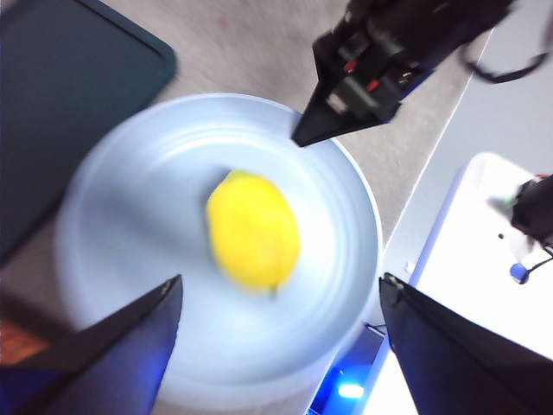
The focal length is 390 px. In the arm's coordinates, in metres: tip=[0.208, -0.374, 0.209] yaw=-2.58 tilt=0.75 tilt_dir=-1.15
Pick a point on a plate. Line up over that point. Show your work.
Plate: at (130, 217)
Going straight down, the gripper lands at: (254, 329)
Offset right in the picture ≈ -0.093 m
Offset up in the picture ≈ 0.079 m
Picture right, in the arm's axes = (cos(yaw), sin(yaw)) = (cos(-2.58), sin(-2.58)) = (-0.846, -0.533)
Picture up, in the arm's axes = (-sin(yaw), cos(yaw)) = (0.533, -0.846)
Move = offset right × picture right + offset up × picture up = -0.093 × (-0.846, -0.533) + 0.079 × (0.533, -0.846) = (0.121, -0.017) m
New position = tip + move = (0.208, -0.374) + (0.121, -0.017) = (0.329, -0.391) m
Distance to move = √(0.121² + (-0.017)²) = 0.122 m
Lined up before the move (within 0.02 m)? 0.122 ≥ 0.02, so no
